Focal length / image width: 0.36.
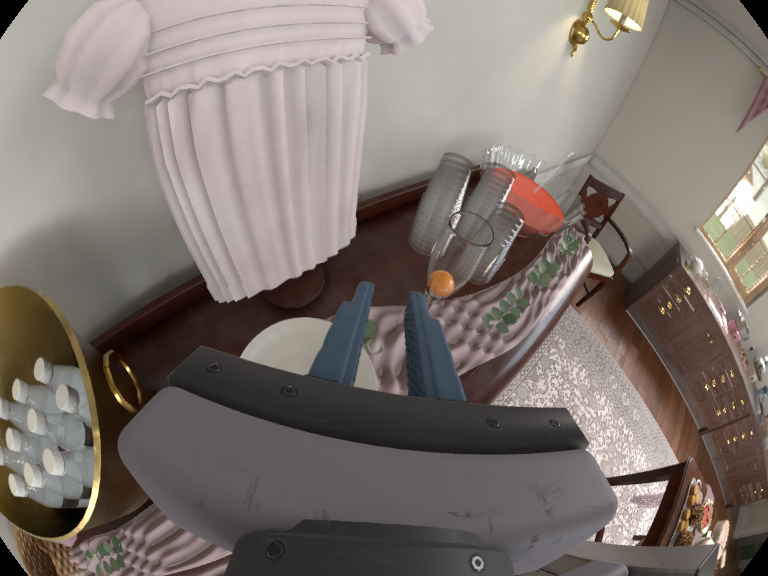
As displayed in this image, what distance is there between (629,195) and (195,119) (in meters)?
3.244

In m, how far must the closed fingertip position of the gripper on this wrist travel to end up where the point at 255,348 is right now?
0.247

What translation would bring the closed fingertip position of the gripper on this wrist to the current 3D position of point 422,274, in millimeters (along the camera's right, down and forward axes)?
(71, -36, 323)

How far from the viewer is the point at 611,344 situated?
67.93 inches

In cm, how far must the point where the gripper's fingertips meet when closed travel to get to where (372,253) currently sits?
34.3

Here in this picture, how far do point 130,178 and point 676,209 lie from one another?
11.320 ft

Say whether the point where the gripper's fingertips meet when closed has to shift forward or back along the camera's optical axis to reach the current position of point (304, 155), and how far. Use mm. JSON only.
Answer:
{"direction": "forward", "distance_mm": 55}

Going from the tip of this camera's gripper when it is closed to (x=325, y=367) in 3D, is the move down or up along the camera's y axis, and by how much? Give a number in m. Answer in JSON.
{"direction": "down", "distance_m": 0.019}

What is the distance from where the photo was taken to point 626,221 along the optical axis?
6.691 ft

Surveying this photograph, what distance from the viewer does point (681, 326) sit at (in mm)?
1424

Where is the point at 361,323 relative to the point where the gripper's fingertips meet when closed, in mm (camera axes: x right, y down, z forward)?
(-16, 8, -69)

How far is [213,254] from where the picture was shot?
0.289 metres

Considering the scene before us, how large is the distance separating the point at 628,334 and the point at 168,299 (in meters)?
3.033

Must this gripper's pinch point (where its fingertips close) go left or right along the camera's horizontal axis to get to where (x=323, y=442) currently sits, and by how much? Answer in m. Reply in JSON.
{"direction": "left", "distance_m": 0.018}

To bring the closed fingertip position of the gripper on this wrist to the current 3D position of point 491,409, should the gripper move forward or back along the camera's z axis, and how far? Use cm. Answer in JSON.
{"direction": "back", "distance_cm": 13.3}

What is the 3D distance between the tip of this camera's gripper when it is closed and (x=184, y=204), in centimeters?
22.9

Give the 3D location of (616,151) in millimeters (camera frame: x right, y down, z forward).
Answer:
(2299, -1350, 1797)

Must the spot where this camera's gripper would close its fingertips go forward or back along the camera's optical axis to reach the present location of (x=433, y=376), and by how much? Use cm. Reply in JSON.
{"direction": "back", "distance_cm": 10.3}

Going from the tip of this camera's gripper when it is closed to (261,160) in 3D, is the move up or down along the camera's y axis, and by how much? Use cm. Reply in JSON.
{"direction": "up", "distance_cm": 13.9}

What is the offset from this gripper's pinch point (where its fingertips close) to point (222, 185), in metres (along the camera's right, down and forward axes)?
(-0.166, -0.113, 0.023)
